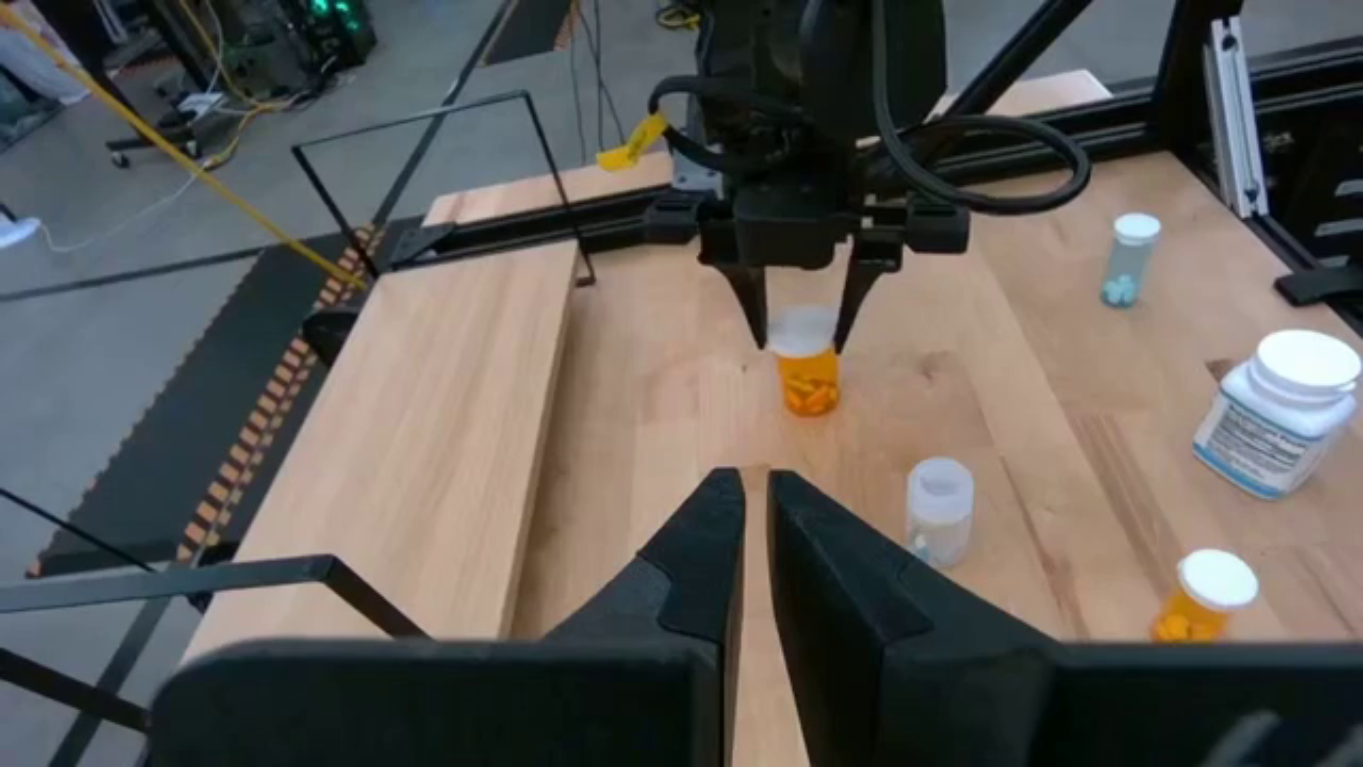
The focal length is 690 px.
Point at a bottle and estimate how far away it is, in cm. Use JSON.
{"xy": [1138, 224], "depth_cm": 44.9}
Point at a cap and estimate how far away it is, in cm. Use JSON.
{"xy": [1219, 582], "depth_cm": 28.5}
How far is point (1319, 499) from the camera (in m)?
0.360
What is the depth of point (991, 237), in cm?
56.4
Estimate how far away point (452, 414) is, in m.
0.485
